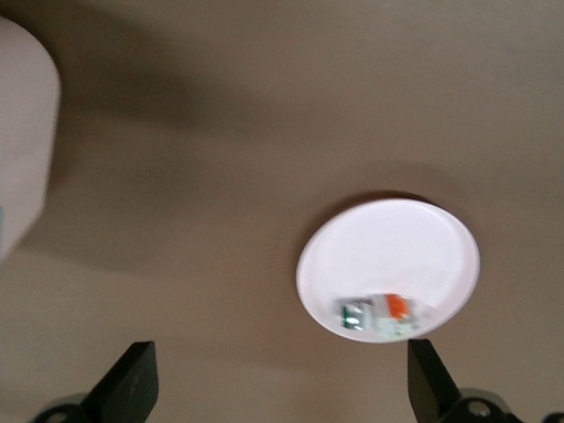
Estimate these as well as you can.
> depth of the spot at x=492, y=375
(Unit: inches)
20.9 inches
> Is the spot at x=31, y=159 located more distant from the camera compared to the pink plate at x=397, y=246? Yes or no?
no
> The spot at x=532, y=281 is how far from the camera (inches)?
17.9 inches
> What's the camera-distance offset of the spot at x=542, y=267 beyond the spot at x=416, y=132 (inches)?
2.7 inches
